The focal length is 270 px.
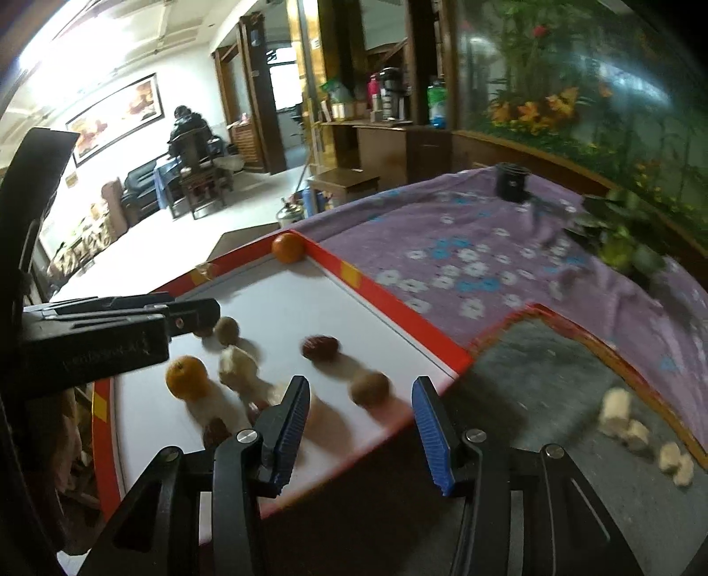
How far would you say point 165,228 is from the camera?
2.46m

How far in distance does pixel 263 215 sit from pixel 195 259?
0.74 meters

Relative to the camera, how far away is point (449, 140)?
117.4 centimetres

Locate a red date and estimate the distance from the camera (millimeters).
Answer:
[320, 348], 190 millimeters

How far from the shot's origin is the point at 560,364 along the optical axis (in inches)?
6.84

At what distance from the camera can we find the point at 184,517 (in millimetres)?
47

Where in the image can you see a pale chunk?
(236, 363)

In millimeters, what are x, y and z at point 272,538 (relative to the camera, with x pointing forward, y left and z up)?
(111, 48, -127)

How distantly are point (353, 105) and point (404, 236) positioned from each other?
1789 millimetres

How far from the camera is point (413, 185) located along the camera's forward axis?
43.3 cm

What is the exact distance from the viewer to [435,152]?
124.9cm

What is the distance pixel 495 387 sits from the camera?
173mm

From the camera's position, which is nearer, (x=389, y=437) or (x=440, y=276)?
(x=389, y=437)

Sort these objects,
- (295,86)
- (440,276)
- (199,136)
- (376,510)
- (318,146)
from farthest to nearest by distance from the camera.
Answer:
(295,86), (199,136), (318,146), (440,276), (376,510)

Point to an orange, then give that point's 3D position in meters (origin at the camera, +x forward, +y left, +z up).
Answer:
(187,377), at (0.157, 0.116, -0.042)

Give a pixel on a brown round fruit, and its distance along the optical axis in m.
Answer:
[227,330], 0.207 m

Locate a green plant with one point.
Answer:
(619, 239)

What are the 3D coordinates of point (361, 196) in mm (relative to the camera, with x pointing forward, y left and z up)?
(1309, -21, 608)

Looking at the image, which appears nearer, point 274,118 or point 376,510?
point 376,510

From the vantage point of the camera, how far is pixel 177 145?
1.92m

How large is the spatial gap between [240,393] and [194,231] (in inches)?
106.75

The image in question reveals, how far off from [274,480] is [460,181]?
537mm
